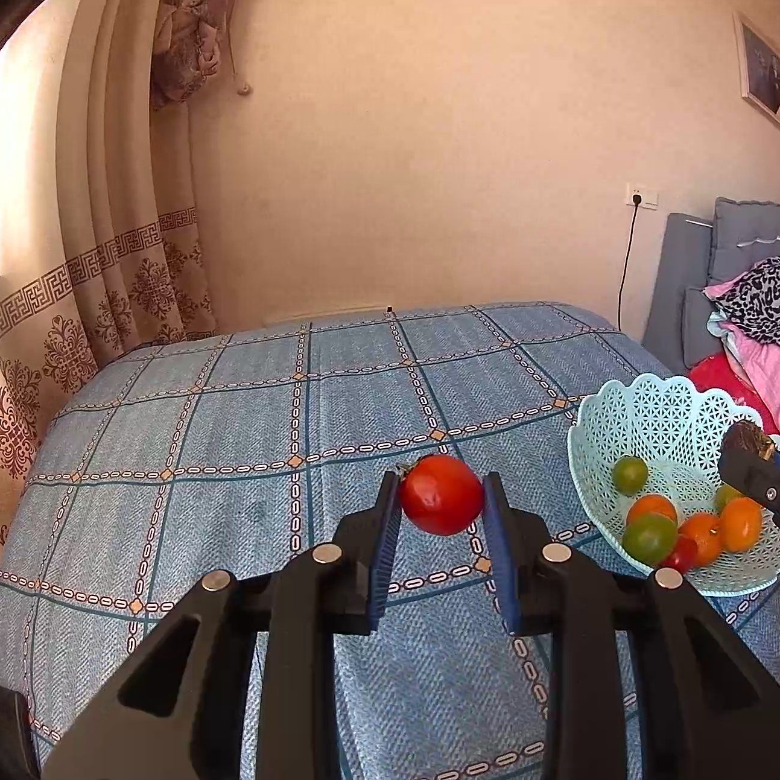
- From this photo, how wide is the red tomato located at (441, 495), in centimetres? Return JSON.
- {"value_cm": 2.6}
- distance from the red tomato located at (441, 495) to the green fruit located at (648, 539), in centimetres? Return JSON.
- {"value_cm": 14.6}
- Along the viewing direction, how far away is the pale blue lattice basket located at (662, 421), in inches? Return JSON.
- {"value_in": 11.9}
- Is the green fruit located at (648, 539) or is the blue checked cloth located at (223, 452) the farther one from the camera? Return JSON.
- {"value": "blue checked cloth"}
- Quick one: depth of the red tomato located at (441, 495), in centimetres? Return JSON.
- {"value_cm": 11.2}
